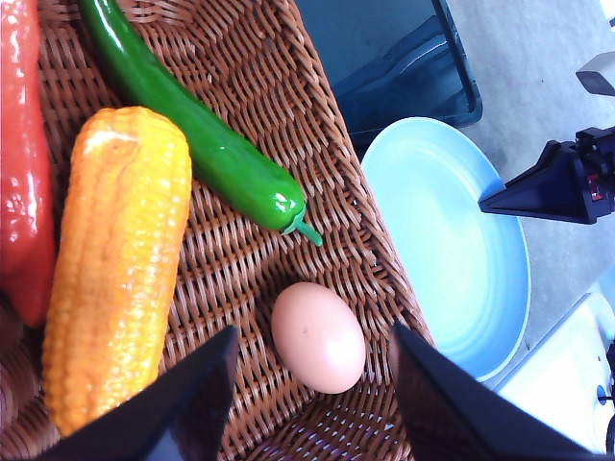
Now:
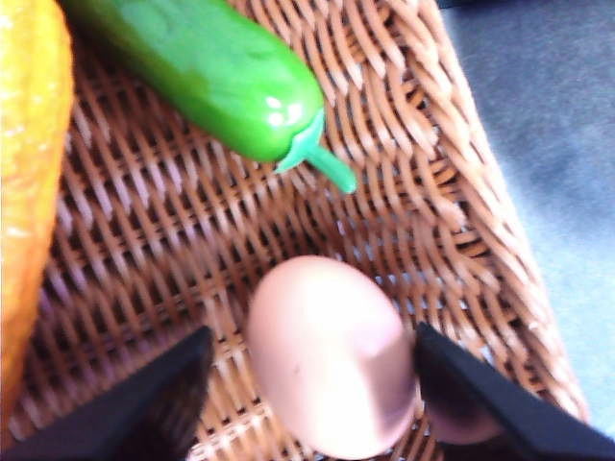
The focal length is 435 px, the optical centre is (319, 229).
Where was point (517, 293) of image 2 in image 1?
[403, 295]
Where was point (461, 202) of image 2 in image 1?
[374, 250]
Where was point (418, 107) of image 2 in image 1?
[351, 204]
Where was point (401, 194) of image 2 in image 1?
[344, 247]
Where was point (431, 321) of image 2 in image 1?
[361, 317]
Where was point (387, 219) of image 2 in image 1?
[337, 261]
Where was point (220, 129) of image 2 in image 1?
[255, 212]
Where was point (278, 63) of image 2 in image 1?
[285, 181]
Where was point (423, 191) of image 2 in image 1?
[355, 245]
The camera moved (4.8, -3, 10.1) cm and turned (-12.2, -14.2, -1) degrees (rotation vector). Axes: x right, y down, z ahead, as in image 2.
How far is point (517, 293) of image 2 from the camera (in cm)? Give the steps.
Match in image 1: (403, 295)
Lens distortion: small
With the camera's turn undone = (403, 295) rotated by (12.2, 14.2, 1) degrees = (521, 206)
Disparity in y = 206 − 293 = -87 px
Pixels from centre = 206 − 229 = -23 px
Depth = (focal length × move down − pixels from centre × move ahead) / disparity = (435 × (-3) − (-23) × 10.1) / (-87) = (-1305 − (-232.3)) / (-87) = -1072.7 / (-87) = 12.3 cm
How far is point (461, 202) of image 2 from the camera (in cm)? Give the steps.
Match in image 1: (374, 250)
Lens distortion: small
With the camera's turn undone = (374, 250) rotated by (12.2, 14.2, 1) degrees = (492, 157)
Disparity in y = 157 − 202 = -45 px
Pixels from centre = 157 − 229 = -72 px
Depth = (focal length × move down − pixels from centre × move ahead) / disparity = (435 × (-3) − (-72) × 10.1) / (-45) = (-1305 − (-727.2)) / (-45) = -577.8 / (-45) = 12.8 cm
